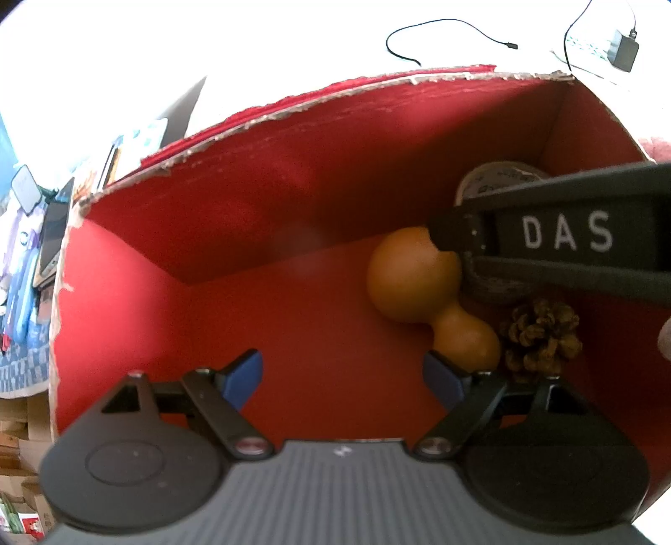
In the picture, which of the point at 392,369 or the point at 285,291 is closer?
the point at 392,369

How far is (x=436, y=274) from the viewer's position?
16.1 cm

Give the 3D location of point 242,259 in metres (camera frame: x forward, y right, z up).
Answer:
(0.221, -0.076, 0.014)

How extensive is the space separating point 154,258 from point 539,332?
24.9 centimetres

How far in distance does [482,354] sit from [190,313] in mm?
212

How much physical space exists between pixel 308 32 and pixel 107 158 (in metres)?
0.37

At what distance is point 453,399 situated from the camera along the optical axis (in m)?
0.10

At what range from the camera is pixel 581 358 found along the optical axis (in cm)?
16.9

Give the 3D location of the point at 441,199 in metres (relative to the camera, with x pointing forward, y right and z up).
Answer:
(0.205, 0.067, 0.055)

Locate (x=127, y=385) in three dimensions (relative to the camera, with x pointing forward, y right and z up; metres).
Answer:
(0.079, -0.071, -0.035)

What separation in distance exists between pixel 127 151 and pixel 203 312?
0.34 m

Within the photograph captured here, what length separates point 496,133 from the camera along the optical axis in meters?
0.15

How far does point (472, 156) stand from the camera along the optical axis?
6.67 inches

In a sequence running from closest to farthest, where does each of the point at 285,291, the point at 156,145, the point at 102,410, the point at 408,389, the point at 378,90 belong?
the point at 102,410, the point at 378,90, the point at 408,389, the point at 285,291, the point at 156,145

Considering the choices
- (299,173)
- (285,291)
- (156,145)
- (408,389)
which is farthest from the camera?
(156,145)

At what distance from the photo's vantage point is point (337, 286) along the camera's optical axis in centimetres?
22.0

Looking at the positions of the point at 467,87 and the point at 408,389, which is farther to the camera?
the point at 408,389

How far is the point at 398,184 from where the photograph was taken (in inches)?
7.17

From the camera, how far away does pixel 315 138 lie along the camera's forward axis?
137 mm

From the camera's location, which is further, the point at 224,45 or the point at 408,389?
the point at 224,45

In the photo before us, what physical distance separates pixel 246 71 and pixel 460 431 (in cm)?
50.7

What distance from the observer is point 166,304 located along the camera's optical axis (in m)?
0.20

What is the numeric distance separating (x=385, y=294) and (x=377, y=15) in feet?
1.60
